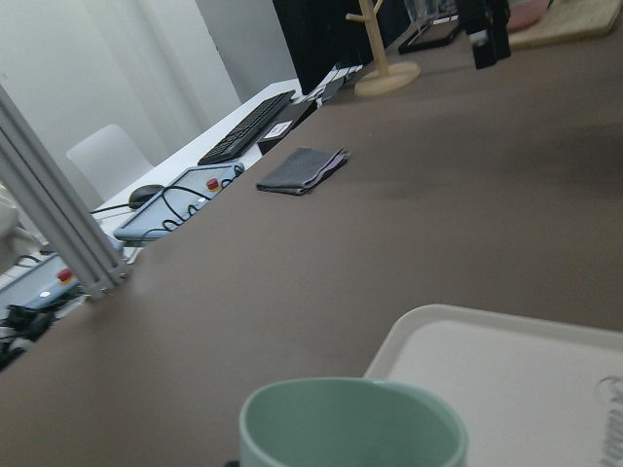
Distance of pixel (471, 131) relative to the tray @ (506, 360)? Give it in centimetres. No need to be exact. 43 cm
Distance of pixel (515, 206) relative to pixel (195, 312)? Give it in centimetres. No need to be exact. 39 cm
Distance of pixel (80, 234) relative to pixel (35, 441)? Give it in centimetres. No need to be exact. 27 cm
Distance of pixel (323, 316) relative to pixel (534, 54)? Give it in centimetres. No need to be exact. 69 cm
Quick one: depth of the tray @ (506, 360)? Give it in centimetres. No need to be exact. 35 cm
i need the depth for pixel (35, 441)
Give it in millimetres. 461 mm
